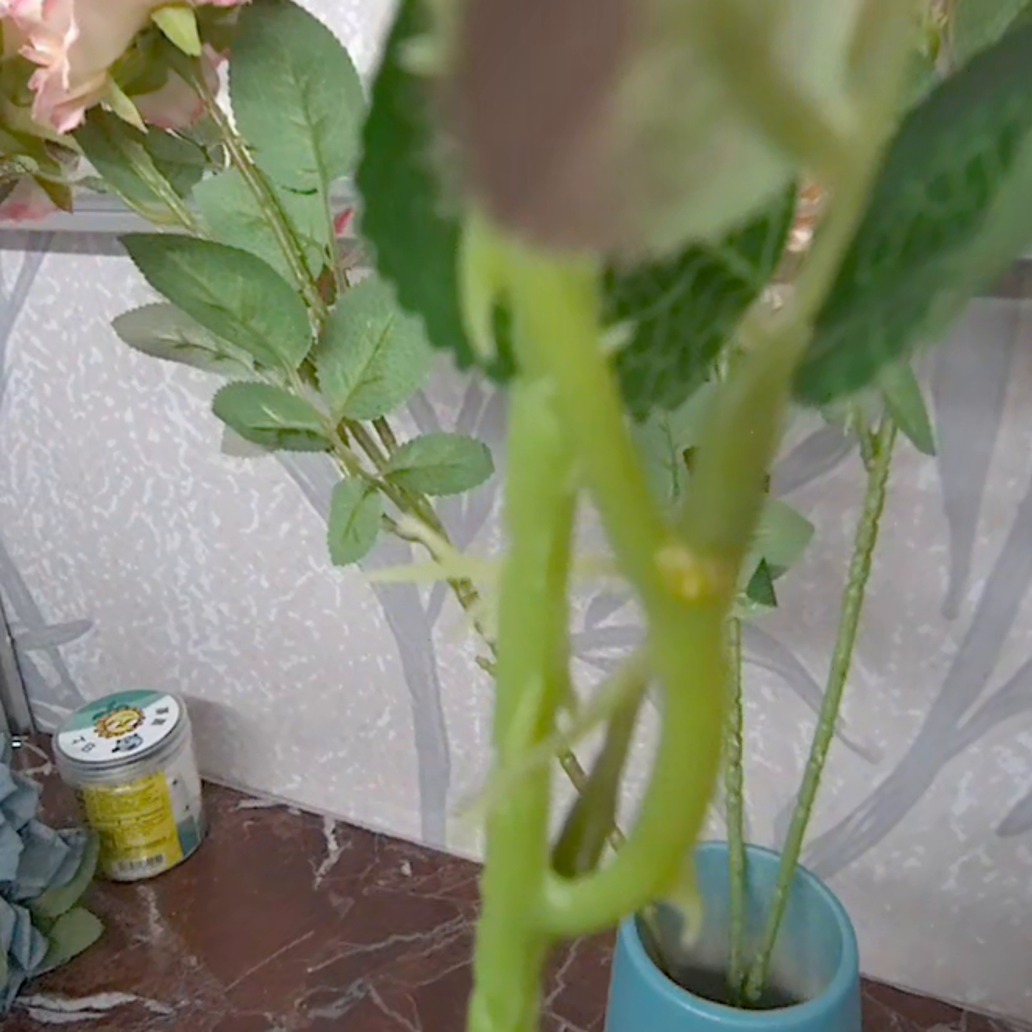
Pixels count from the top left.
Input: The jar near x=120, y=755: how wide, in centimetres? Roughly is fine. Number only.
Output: 7
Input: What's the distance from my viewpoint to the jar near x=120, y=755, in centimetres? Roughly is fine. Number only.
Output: 65
